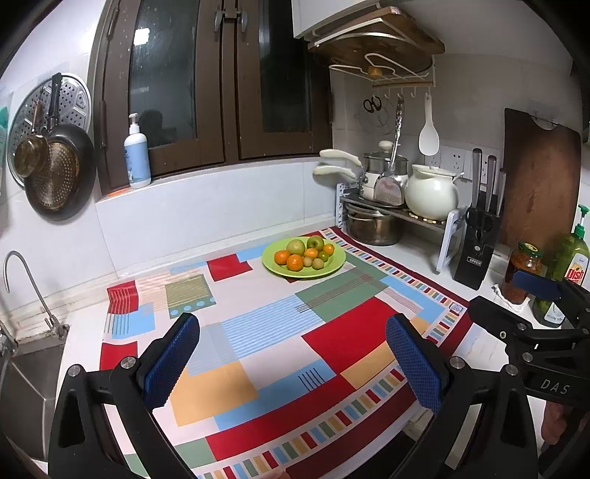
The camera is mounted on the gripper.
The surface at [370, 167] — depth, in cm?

Looks like 63.1 cm.

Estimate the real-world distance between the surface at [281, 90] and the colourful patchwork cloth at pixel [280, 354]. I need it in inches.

About 28.2 in.

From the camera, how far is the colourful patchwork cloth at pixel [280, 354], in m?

That's 0.335 m.

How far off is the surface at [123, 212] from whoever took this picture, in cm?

42.7 cm from the camera.

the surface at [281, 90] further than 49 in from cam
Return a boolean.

False

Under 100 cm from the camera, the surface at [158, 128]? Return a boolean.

True

